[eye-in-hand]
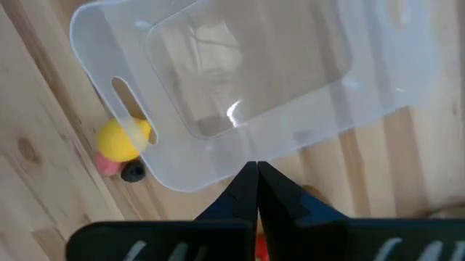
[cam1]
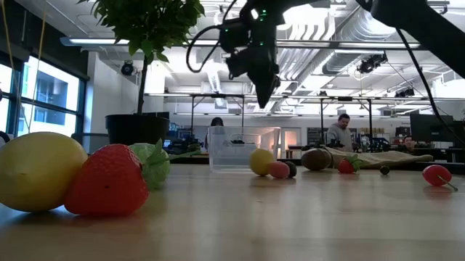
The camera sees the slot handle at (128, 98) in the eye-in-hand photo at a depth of 0.241 m.
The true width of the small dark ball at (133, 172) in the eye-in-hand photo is 0.025 m.
